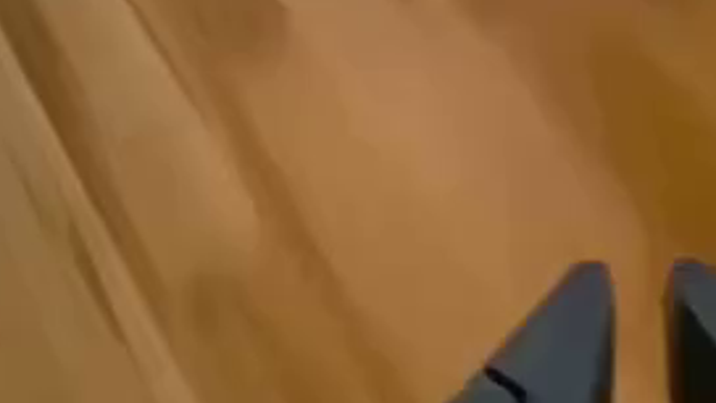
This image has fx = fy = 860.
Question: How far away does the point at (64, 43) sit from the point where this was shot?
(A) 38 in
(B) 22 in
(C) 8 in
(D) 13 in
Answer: (D)

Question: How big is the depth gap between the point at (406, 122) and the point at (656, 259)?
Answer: 2 in.

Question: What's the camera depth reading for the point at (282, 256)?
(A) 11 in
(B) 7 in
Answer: (A)

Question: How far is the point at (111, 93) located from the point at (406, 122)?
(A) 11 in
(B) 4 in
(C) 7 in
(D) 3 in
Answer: (B)

